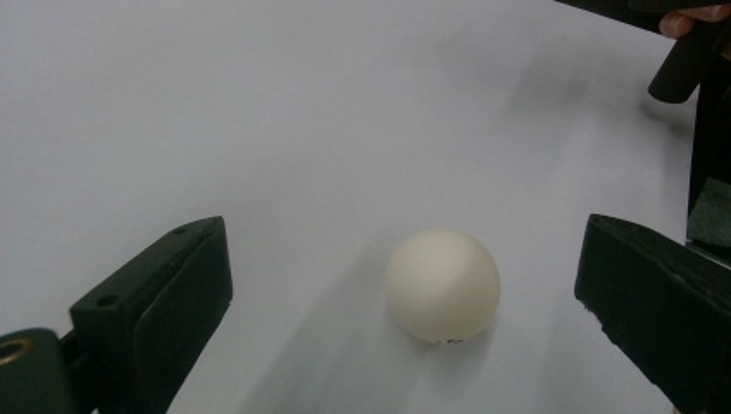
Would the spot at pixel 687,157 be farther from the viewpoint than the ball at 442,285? Yep.
